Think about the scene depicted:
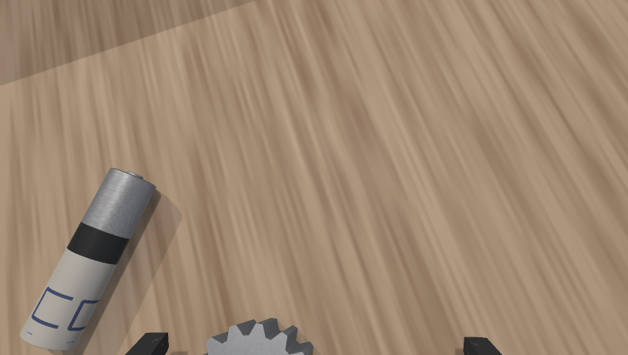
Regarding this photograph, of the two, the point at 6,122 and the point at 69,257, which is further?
the point at 6,122

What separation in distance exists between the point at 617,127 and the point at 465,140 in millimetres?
58

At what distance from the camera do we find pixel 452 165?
0.483 ft

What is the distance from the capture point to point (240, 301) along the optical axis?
140 mm

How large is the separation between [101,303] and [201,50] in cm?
11.7

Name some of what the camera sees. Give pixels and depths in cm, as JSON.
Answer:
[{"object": "battery", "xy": [88, 262], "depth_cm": 13.2}]

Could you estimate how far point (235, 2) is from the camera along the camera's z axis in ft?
0.592

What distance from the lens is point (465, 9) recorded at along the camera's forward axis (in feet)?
0.549

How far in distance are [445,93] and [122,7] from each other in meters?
0.163

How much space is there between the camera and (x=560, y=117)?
0.488 ft

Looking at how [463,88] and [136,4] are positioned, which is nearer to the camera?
[463,88]

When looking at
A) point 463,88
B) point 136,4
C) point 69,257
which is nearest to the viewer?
point 69,257

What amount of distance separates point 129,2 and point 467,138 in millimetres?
175

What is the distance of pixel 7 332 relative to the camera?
145 millimetres

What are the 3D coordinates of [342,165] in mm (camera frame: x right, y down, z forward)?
(12, -5, 151)

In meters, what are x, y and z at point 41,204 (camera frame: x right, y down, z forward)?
(-0.117, 0.012, 0.159)

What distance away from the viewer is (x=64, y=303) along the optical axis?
0.421ft

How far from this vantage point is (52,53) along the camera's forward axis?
18.2 cm
